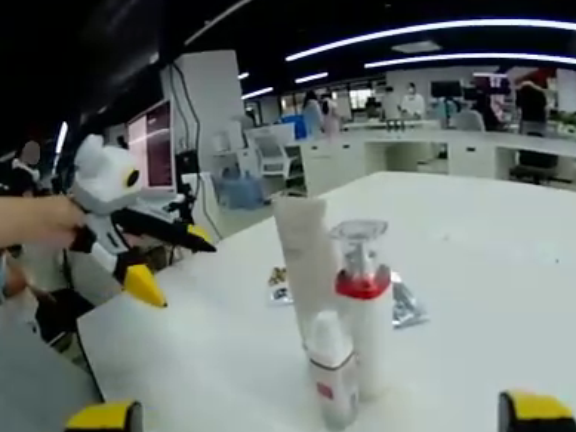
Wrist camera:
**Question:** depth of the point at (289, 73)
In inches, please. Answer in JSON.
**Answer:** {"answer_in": 213.1}

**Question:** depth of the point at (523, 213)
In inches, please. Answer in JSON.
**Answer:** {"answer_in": 23.4}

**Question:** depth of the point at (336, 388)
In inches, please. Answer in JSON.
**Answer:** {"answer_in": 8.1}

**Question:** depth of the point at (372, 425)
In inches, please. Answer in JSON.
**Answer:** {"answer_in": 8.5}

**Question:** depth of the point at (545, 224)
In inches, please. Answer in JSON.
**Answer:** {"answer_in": 20.3}

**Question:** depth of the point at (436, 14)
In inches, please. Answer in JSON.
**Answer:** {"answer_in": 137.2}

